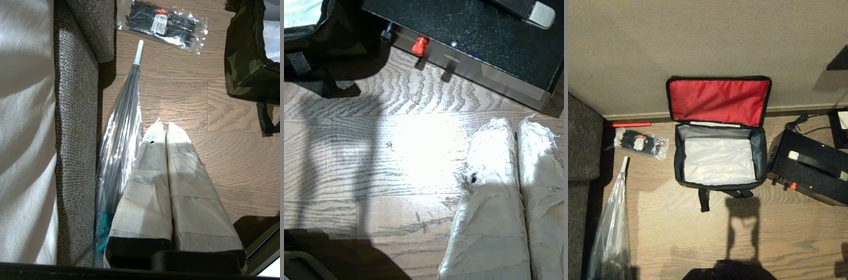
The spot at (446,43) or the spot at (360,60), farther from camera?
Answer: The spot at (360,60)
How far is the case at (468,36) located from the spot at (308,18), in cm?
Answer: About 32.1cm
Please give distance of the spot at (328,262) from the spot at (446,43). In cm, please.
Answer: About 40.2cm
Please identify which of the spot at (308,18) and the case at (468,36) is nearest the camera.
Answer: The case at (468,36)
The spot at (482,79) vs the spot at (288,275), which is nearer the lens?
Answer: The spot at (288,275)
